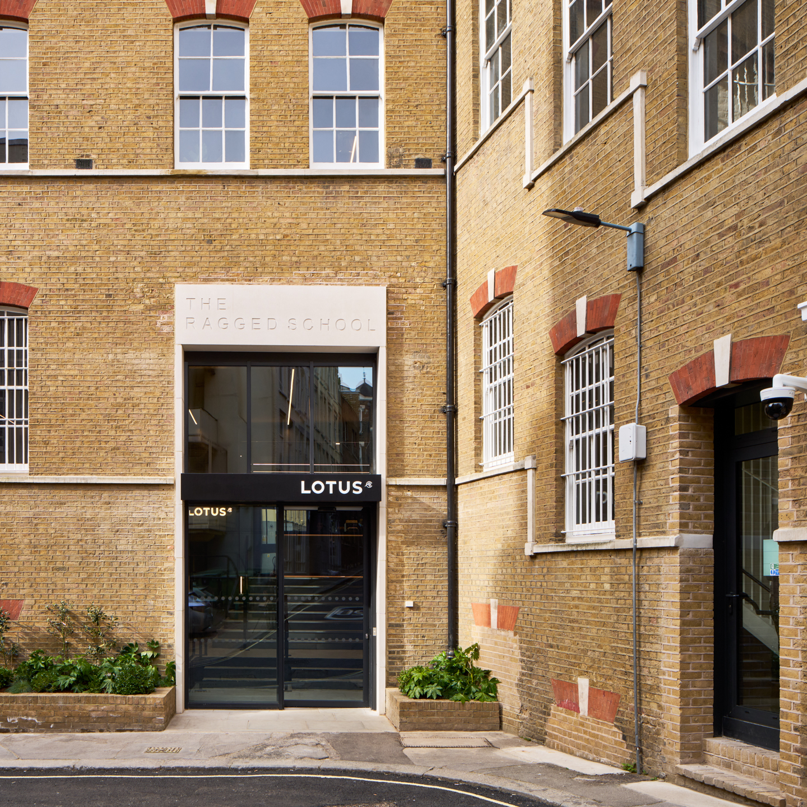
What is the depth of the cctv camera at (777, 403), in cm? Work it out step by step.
Edges: (760, 402), (794, 402)
Real span ~ 24.4 cm
Span in the image = 794 - 760 = 34 px
Focal length ~ 960 px
Depth = focal length * real span / span in the image = 960 * 24.4 / 34 = 688.9 cm
